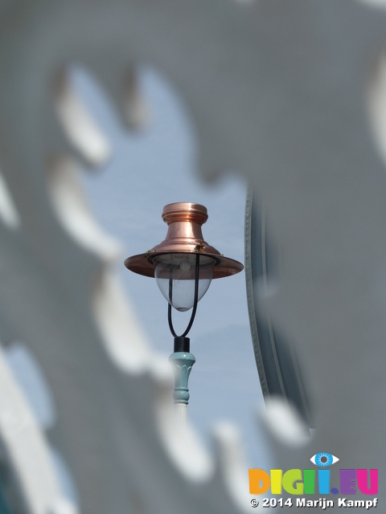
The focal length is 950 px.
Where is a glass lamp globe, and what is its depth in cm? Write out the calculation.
Position in the image: (182, 278)
Edge pixels: (156, 280), (212, 275)
Size in pixels = √((212 − 156)² + (280 − 275)²) = 56 px
Physical size ≈ 29.0 cm
Depth = focal length × physical size ÷ size in pixels = 950 × 29.0 ÷ 56 = 492.0 cm
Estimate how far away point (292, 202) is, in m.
2.024
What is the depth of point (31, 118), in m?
2.125
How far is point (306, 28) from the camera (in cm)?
200.9
